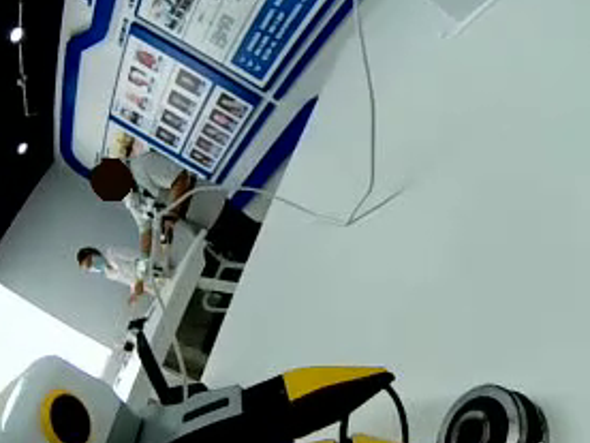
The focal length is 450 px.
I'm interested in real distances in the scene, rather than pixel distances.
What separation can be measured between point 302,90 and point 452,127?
258.3 cm

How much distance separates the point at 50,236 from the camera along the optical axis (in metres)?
4.177

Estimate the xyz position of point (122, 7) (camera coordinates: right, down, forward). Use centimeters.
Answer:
(-117.3, -140.5, 262.0)

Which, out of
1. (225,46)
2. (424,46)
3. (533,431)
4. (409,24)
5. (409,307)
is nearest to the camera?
(533,431)

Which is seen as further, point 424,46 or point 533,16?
point 424,46

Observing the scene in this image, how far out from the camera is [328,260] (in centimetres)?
43.3

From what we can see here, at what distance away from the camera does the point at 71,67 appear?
3.233m

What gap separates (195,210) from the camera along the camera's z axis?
8.244ft

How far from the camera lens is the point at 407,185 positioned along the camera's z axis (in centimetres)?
35.5

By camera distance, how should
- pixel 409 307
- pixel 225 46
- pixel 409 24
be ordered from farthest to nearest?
1. pixel 225 46
2. pixel 409 24
3. pixel 409 307

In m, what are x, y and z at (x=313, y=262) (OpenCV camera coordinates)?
(0.019, 0.042, 0.470)

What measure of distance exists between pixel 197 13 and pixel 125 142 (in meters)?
1.638

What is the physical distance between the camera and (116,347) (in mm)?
3980

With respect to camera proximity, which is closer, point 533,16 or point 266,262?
point 533,16

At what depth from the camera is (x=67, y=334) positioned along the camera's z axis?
396.1cm

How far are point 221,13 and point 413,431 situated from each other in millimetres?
2693

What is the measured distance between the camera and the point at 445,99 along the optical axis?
0.372m

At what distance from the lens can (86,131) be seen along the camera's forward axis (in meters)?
3.831

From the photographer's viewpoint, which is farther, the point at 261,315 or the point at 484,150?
the point at 261,315

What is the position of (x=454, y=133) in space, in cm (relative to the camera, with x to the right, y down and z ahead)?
(12.0, -6.7, 32.5)

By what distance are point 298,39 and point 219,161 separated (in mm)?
1372

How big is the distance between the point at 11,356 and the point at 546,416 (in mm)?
4727

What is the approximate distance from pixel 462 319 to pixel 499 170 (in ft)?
0.314
